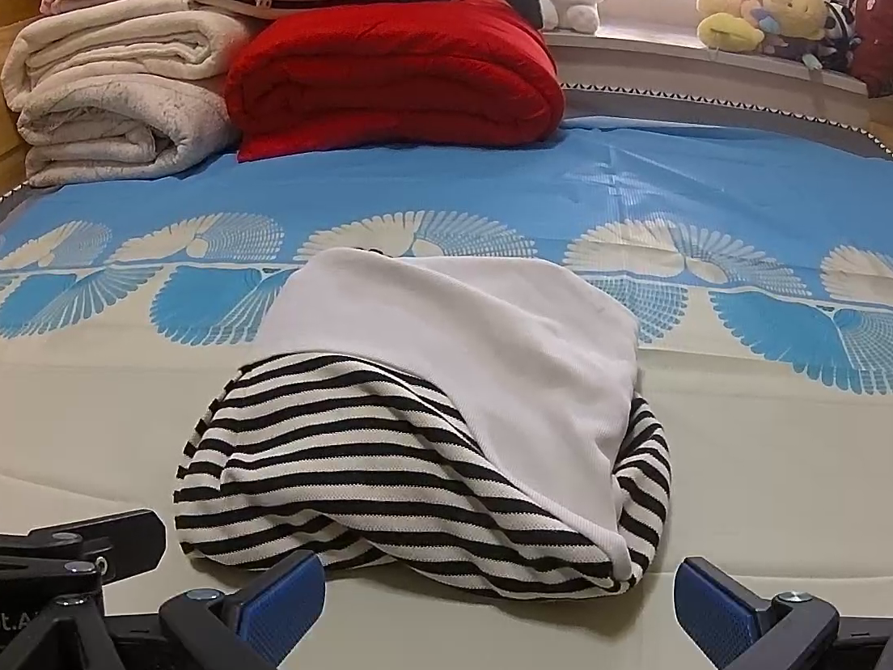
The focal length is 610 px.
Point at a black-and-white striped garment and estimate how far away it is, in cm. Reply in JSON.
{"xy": [346, 459], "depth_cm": 32.1}
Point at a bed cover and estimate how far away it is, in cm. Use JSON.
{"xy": [886, 408], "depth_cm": 44.8}
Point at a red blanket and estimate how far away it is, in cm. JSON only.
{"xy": [436, 72], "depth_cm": 83.6}
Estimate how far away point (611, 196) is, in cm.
77.5
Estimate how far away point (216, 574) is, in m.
0.331
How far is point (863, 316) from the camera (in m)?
0.558
